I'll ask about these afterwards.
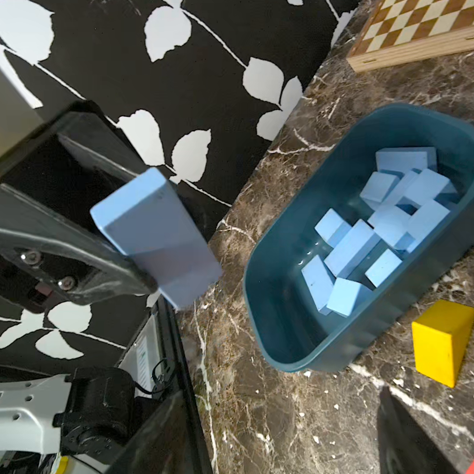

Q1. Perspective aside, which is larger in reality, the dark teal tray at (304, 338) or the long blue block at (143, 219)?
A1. dark teal tray

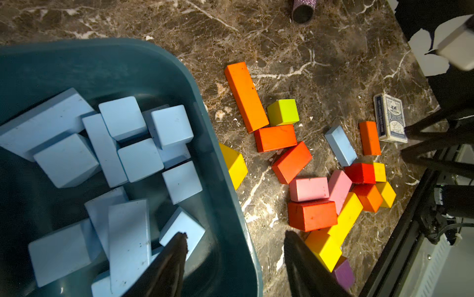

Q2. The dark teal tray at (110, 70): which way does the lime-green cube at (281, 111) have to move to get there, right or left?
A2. left

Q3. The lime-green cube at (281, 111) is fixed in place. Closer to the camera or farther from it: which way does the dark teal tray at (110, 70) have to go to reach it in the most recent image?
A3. farther

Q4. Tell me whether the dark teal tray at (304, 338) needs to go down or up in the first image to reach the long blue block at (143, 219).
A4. up

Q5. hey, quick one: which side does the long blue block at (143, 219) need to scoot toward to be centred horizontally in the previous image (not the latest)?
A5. right

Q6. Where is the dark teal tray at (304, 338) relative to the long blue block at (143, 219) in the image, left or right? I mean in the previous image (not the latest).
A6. right

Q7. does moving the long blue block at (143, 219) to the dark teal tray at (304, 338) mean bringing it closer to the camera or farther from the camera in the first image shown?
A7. farther

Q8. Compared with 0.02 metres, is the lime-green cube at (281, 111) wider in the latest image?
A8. Yes

